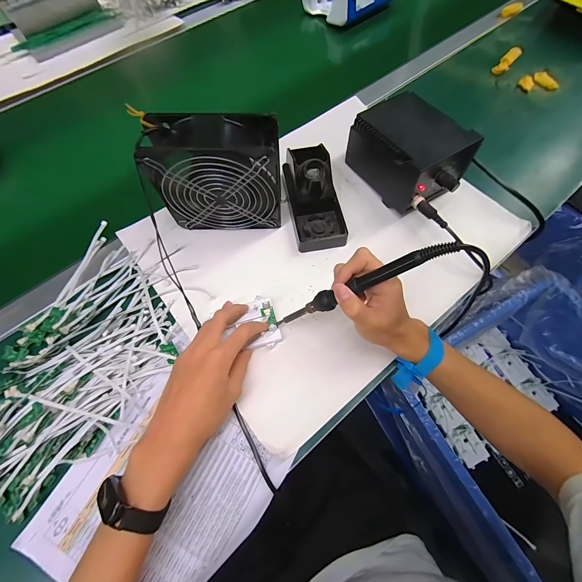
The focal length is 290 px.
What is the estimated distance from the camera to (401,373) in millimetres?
340

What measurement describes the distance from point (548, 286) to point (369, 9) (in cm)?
70.0

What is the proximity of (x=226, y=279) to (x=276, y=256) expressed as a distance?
0.079m

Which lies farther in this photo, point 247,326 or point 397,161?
point 397,161

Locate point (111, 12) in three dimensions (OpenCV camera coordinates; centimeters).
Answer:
(-38.8, -60.1, 61.9)

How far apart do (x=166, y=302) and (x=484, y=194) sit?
19.70 inches

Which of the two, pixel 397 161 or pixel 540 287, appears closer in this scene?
pixel 397 161

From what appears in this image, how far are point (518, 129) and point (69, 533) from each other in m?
0.858

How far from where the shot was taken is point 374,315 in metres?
0.284

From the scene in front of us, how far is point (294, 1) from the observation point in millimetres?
642

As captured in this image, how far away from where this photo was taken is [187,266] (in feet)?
1.320

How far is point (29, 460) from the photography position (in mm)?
297

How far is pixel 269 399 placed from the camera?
33.9 centimetres

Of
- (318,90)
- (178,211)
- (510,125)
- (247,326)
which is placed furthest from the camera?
(318,90)

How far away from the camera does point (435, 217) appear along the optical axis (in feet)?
1.310

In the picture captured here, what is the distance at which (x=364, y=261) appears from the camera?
0.273 m

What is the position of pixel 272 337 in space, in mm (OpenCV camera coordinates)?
(-23, 58, 357)

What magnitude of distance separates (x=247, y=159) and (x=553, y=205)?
0.475m

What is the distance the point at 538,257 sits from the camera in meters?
1.068

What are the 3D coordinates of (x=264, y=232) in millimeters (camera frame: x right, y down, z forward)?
(-40, -89, 432)

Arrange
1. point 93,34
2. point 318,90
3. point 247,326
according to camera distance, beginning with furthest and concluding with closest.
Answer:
1. point 318,90
2. point 93,34
3. point 247,326

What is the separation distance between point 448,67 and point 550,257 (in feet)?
2.722

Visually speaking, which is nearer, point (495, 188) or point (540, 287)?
point (495, 188)
